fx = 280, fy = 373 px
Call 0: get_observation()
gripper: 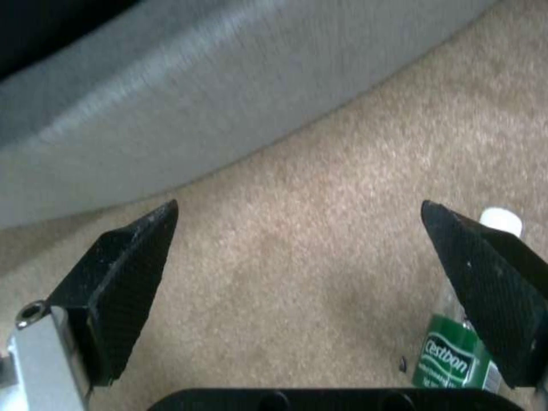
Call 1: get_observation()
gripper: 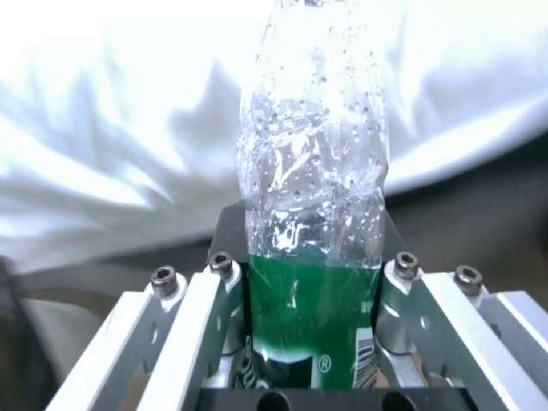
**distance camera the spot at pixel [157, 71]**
It's 21.7 centimetres away.

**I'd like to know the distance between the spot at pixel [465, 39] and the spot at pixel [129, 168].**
They're about 28.2 centimetres apart.

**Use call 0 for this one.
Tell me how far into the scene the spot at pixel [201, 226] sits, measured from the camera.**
About 38.5 centimetres.

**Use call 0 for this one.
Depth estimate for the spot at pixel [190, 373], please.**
About 35.9 centimetres.

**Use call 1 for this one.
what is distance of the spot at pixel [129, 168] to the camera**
About 23.6 centimetres from the camera.

